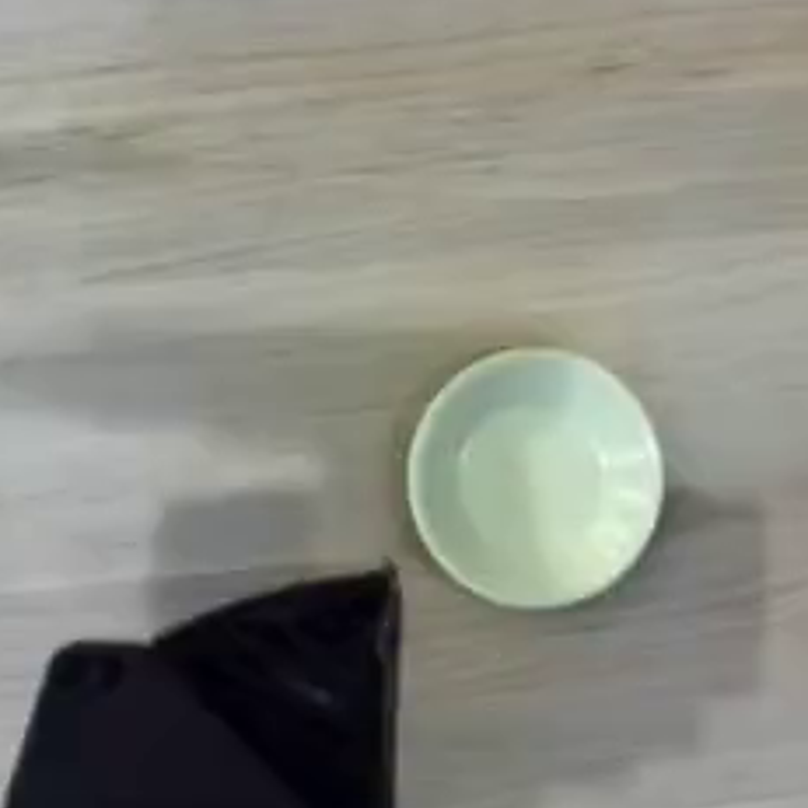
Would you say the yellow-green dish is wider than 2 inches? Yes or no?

yes

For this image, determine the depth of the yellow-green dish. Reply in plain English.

Along the camera's viewing axis, the yellow-green dish is 15.7 inches out.

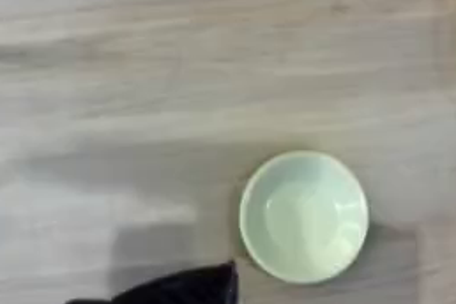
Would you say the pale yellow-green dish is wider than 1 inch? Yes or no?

yes

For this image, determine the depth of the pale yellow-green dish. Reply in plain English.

Along the camera's viewing axis, the pale yellow-green dish is 15.7 inches out.

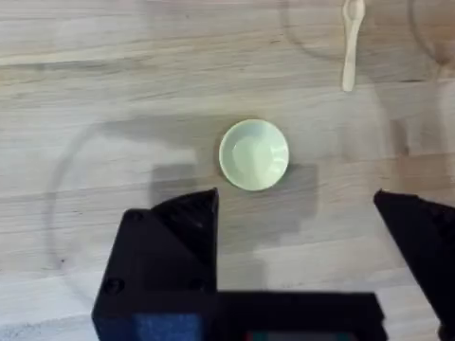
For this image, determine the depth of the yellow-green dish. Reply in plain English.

Along the camera's viewing axis, the yellow-green dish is 15.5 inches out.

